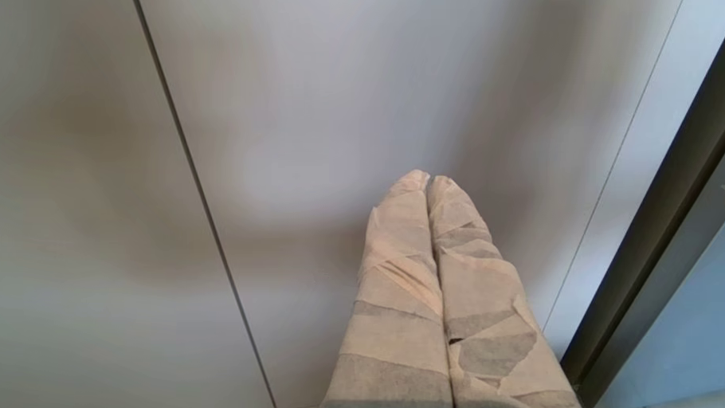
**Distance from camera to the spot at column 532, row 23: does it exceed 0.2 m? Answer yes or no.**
yes

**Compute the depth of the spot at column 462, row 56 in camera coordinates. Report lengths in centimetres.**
roughly 46.1 cm

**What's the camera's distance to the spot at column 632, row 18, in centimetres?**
roughly 46.8 cm

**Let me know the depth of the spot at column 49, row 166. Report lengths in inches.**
roughly 18.1 in

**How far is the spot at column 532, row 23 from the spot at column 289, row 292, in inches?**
roughly 16.4 in

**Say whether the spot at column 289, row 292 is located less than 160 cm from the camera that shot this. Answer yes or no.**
yes

